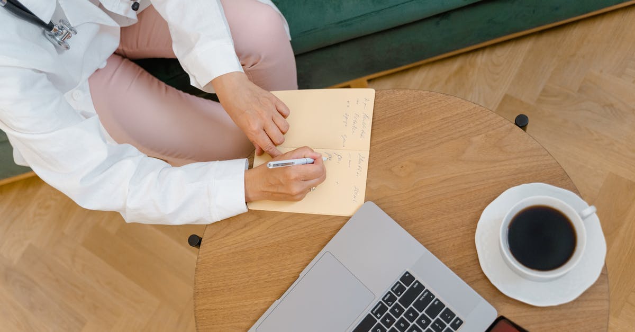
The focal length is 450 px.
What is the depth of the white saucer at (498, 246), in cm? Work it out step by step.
Edges: (475, 245), (606, 245)
Physical size ~ 18.9 cm
Size in pixels = 606 - 475 = 131 px
Depth = focal length * physical size / size in pixels = 450 * 18.9 / 131 = 64.9 cm
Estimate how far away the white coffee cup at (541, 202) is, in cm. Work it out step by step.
Edges: (498, 238), (586, 238)
Physical size ~ 11.6 cm
Size in pixels = 586 - 498 = 88 px
Depth = focal length * physical size / size in pixels = 450 * 11.6 / 88 = 59.3 cm
